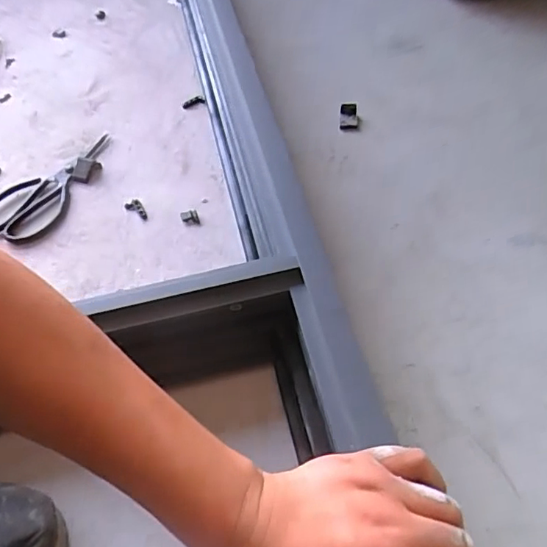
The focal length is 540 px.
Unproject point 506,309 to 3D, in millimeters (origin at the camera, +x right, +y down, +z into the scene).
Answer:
(204, 32, 472)

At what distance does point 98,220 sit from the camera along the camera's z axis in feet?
1.894

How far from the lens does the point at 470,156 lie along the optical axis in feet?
1.970

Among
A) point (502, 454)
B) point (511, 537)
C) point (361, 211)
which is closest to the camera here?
point (511, 537)

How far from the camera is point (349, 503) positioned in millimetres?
279

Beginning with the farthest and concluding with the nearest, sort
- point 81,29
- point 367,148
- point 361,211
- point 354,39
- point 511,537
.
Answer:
point 81,29
point 354,39
point 367,148
point 361,211
point 511,537

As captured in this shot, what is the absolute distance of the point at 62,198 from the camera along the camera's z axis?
60.2 cm

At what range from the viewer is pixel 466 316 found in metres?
0.472

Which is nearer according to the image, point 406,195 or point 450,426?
point 450,426

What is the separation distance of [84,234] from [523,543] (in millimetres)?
474

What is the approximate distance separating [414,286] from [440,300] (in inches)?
1.03

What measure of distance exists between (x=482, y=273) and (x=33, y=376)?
395 mm

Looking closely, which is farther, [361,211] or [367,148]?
[367,148]

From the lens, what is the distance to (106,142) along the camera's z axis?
65.8cm

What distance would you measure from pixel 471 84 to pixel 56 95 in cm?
54.4

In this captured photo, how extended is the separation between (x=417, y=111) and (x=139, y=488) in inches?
21.20

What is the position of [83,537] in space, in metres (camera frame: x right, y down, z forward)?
(-0.136, 0.188, 0.386)

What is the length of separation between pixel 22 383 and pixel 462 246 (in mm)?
408

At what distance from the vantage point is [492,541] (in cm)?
36.4

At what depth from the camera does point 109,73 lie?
776 mm

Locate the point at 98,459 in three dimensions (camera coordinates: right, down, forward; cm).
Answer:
(-8.8, 9.4, 27.1)

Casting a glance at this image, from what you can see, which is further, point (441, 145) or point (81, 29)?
point (81, 29)

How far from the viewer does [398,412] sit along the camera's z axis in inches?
16.59
